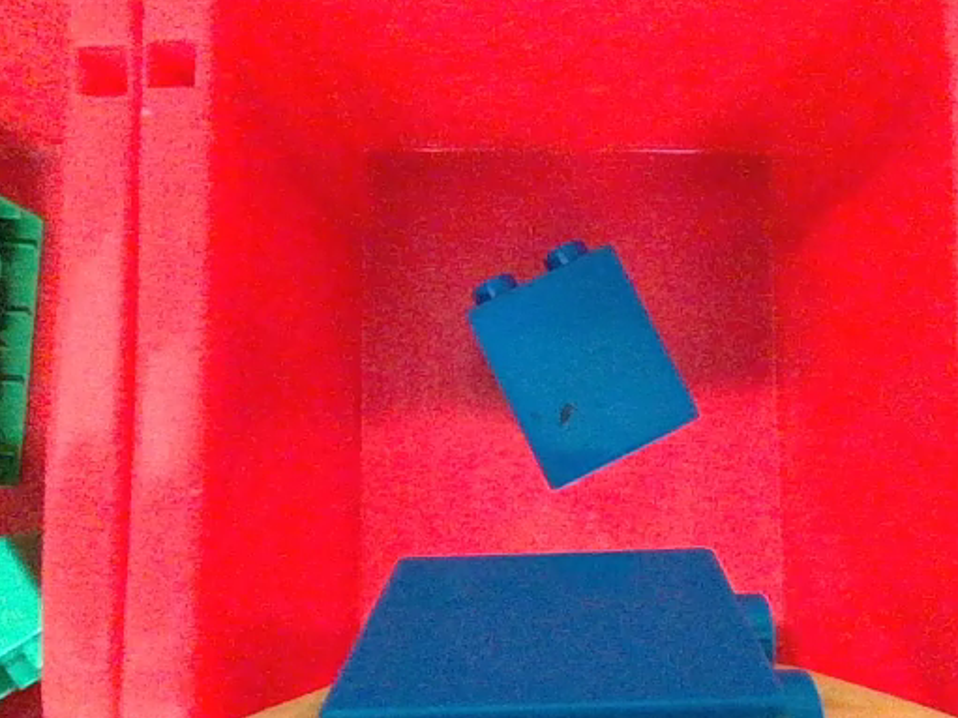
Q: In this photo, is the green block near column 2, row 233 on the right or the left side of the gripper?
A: left
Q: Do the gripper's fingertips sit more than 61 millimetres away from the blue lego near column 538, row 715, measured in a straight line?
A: no
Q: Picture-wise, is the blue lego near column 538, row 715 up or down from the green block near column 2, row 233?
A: down
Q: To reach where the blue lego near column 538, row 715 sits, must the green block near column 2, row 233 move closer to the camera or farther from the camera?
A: closer
